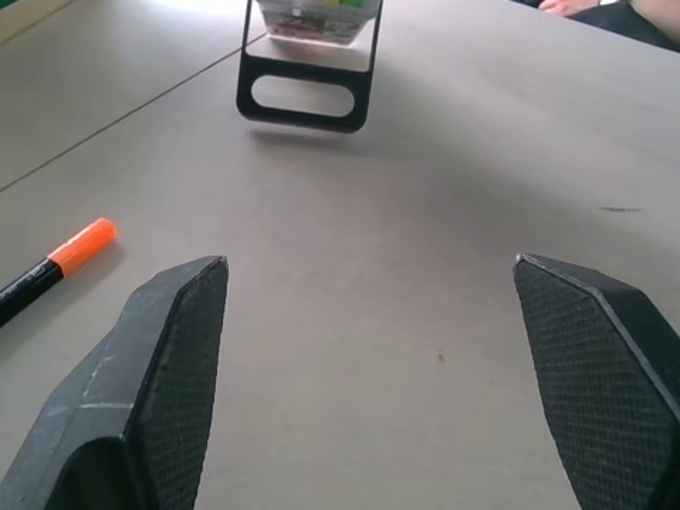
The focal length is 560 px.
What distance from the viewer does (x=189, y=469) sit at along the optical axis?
74 mm

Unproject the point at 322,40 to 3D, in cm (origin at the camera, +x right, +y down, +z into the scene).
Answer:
(-1.2, -14.9, 38.6)

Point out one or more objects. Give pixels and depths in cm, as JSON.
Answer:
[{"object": "bare grey tabletop", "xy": [432, 263], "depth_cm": 26.5}]

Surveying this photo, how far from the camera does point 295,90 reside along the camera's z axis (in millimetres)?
342

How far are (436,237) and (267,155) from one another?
0.338 ft

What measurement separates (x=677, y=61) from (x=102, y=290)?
0.519 m

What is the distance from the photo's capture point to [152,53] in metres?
0.370

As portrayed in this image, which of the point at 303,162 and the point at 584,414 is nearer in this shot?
the point at 584,414

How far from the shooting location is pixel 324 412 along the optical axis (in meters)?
0.199

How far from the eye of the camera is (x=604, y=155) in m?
0.362

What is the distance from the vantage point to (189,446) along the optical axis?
7.4 centimetres

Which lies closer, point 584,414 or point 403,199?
point 584,414

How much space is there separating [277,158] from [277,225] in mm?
56

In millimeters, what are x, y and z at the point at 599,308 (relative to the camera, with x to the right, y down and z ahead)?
(35, 7, 76)

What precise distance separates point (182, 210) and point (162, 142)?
58mm

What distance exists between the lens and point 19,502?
2.17 inches

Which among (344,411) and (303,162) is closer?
(344,411)

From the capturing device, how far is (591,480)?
0.077 m
